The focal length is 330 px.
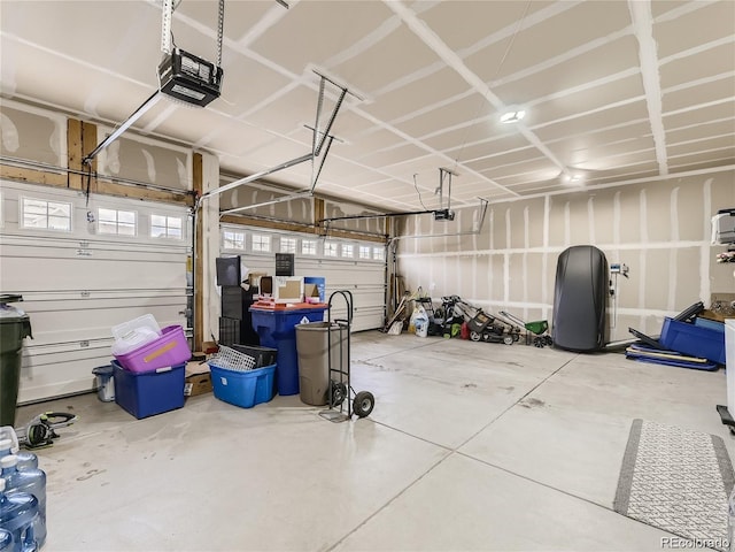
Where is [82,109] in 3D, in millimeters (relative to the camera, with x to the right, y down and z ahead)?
(-3045, -1771, 3553)

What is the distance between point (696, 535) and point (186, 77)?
11.5 ft

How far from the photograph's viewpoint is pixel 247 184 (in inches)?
236

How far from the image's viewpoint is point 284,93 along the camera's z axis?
318 centimetres

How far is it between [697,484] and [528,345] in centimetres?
470

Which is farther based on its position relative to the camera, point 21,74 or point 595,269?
point 595,269

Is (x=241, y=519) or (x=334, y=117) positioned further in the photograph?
(x=334, y=117)

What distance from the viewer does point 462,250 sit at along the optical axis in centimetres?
810

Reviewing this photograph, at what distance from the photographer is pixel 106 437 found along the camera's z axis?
2715 millimetres

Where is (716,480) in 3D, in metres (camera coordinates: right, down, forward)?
(2.26, 1.32, 2.16)

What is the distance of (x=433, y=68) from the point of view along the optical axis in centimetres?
278

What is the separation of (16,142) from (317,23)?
3445mm

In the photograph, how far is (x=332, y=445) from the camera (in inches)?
102

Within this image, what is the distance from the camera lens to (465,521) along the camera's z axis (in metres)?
1.79

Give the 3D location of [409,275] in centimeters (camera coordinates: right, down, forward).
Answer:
(114, -2, 905)

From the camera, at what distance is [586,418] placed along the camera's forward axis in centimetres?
315

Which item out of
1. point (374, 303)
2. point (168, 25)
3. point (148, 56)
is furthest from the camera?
point (374, 303)

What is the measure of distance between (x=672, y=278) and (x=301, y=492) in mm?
6750

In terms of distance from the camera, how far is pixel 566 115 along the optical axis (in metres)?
3.56

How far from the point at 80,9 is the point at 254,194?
387 cm

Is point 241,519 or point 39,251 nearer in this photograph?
point 241,519

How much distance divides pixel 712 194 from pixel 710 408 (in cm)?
381

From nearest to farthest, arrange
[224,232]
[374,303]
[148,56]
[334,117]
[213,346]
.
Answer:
[148,56] → [334,117] → [213,346] → [224,232] → [374,303]
